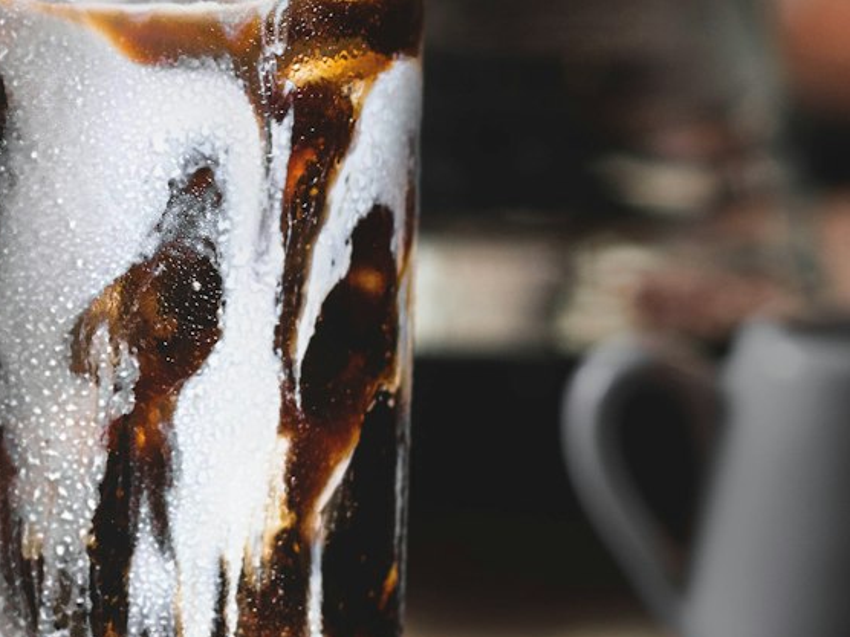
Any idea how far the clear glass cup at (x=71, y=570) is from the mug handle at (x=610, y=460)? (in cm)
=> 26.1 centimeters
How far into the scene is the clear glass cup at (x=71, y=570), counting from the camera? (in cm)
=> 38.7 centimeters
Judging by depth only, is pixel (x=713, y=84) nearer to the viewer than the mug handle at (x=610, y=460)?
=> no
What is the depth value of pixel (x=64, y=408)? (in cm)
=> 38.4 centimeters
Find the depth of pixel (x=181, y=394). (in cm)
=> 38.5 centimeters
Is pixel (x=731, y=260) nearer than 200 centimeters to the camera or not?
=> yes
